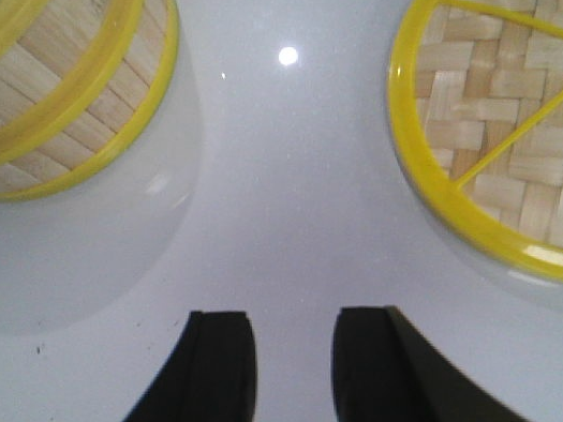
- How much distance lies between pixel <412, 117> and pixel <561, 16>, point to point, in millimeters?
- 91 mm.
- Depth estimate for pixel <412, 117>, please. (in millimeters)
- 297 mm.
- depth from camera for pixel <190, 253>
(in millimeters)
- 323 mm.
